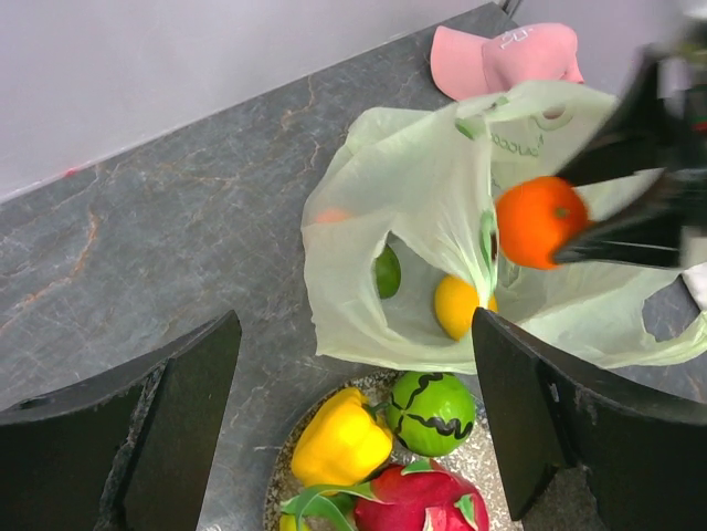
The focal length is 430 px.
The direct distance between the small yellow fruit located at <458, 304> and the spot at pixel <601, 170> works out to 205 mm.
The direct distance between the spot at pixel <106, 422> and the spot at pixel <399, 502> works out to 323 mm.
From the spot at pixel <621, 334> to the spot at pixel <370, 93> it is 455 mm.
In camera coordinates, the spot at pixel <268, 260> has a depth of 497 mm.
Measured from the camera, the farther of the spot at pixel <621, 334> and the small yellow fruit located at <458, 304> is the small yellow fruit located at <458, 304>.
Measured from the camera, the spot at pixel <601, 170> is 318 mm away.
